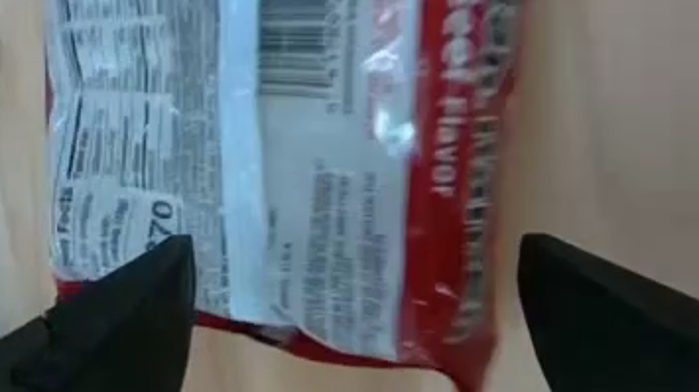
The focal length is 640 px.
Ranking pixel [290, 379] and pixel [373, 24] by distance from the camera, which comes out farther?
Pixel [290, 379].
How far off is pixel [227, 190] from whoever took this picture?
121 millimeters.
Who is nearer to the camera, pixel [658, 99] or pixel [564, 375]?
Pixel [564, 375].
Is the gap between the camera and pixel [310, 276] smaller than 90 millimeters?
No.
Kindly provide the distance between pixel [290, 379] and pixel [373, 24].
104 millimeters.
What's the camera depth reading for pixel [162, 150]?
127 millimeters.
